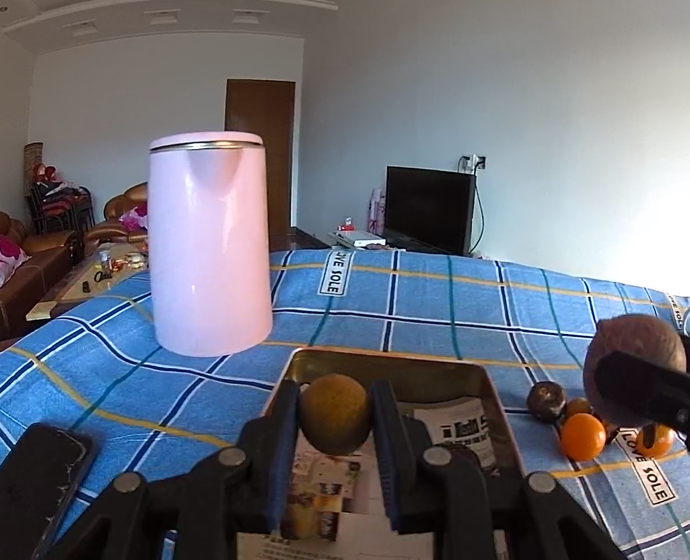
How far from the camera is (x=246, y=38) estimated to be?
11.427 ft

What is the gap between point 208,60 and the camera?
3386 millimetres

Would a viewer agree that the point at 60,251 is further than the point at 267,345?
Yes

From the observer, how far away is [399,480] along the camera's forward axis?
70 mm

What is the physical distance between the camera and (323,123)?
352.5 cm

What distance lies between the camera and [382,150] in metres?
2.57

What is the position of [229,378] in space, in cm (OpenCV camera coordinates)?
(-10.2, 8.6, 28.8)

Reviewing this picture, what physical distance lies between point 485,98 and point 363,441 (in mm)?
1953

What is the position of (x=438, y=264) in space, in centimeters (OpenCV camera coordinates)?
(13.2, -2.2, 48.1)

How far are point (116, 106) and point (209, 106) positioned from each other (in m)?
1.16

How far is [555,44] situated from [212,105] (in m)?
3.72

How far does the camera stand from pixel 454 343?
0.38 m

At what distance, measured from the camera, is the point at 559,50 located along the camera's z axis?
3.598 feet

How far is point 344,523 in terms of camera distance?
159 mm

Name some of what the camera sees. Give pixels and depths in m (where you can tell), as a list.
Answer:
- black phone (20, 500)
- gold tin box (493, 398): 0.213 m
- pink kettle (209, 250): 0.300 m
- dark small fruit (545, 400): 0.245 m
- yellow-green round fruit (335, 413): 0.101 m
- blue checked tablecloth (430, 307): 0.434 m

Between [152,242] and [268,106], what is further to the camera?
[268,106]

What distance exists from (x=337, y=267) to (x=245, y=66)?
4293 millimetres

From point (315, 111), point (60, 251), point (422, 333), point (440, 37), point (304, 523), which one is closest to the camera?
point (304, 523)
